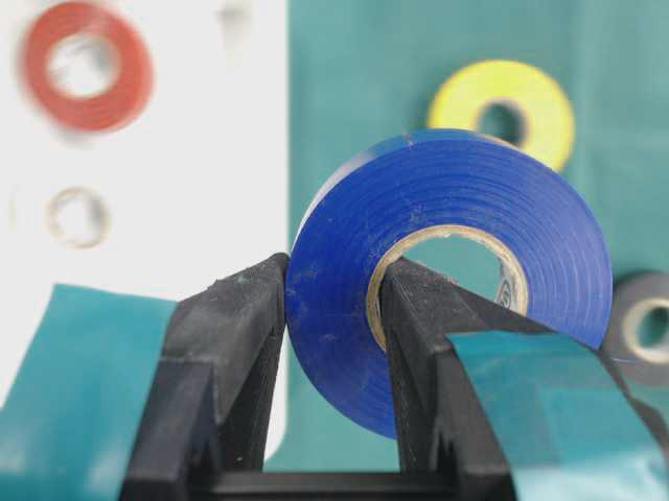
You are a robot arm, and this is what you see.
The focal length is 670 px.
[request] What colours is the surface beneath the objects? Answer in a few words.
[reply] White and teal green
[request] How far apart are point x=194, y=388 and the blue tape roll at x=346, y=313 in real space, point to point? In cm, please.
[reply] 7.5 centimetres
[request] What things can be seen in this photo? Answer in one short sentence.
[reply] A blue tape roll, smaller red, yellow and dark grey rings that look like tape rolls, a small pale ring, and a black gripper with teal strips on its fingers.
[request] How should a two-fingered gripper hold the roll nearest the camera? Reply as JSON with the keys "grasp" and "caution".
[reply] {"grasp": "Put one finger through the central hole and the other against the outer edge, then close on the ring.", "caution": "Squeeze only firmly enough to hold it, so the roll isn't crushed."}
